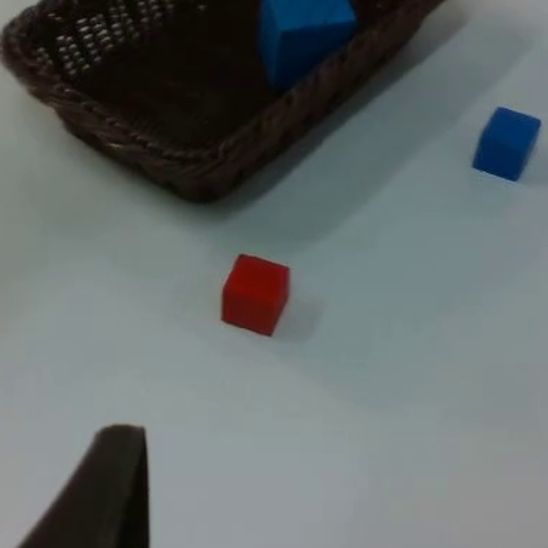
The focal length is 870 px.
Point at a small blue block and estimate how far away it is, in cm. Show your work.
Pixel: (508, 143)
Edges: (495, 176), (517, 111)
Size in the image = √((517 − 495)² + (176 − 111)²) = 69 px
Real size ≈ 4.1 cm
Distance = focal length × real size / size in the image = 870 × 4.1 / 69 = 51.7 cm
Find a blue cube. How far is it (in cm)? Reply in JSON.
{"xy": [306, 20], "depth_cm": 54.7}
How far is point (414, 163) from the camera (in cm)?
55.7
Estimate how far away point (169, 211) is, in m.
0.538
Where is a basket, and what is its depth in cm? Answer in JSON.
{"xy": [116, 126], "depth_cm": 49.9}
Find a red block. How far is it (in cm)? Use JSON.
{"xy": [254, 294], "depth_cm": 45.6}
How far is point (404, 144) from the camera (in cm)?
56.9
